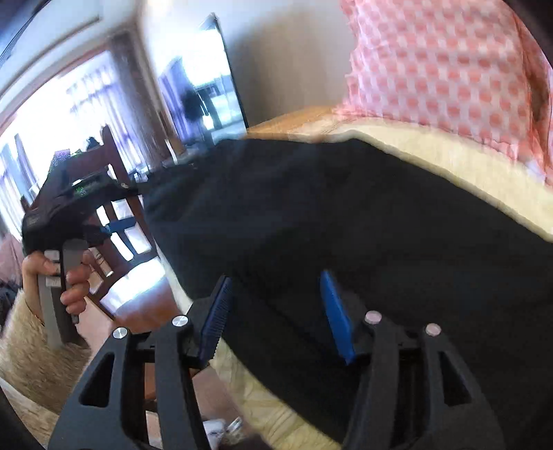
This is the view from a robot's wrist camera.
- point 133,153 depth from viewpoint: 2796 mm
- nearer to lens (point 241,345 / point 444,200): point 241,345
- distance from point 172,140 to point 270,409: 3058 mm
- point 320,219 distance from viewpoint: 150 mm
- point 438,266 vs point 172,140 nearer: point 438,266
